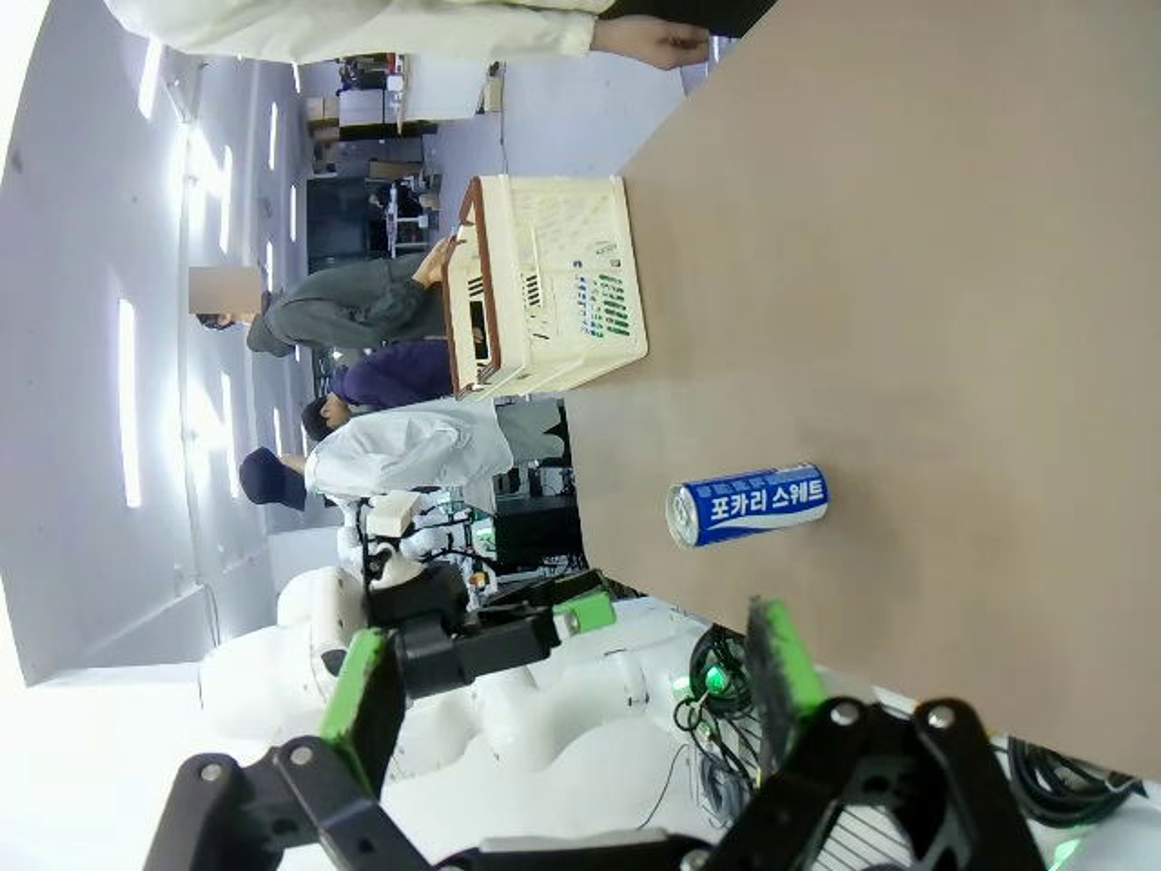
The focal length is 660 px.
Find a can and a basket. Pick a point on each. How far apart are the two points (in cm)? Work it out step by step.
Can: pixel (748, 505), depth ≈ 50.2 cm
Basket: pixel (543, 280), depth ≈ 78.9 cm
Gap across the image ≈ 30.7 cm
Depth gap = 78.9 - 50.2 = 28.7 cm
Straight-line distance = √(gap across the image² + depth gap²) = √(30.7² + 28.7²) = 42.0 cm
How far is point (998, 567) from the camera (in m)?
0.356
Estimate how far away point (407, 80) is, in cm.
445.7
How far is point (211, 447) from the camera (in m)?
4.031
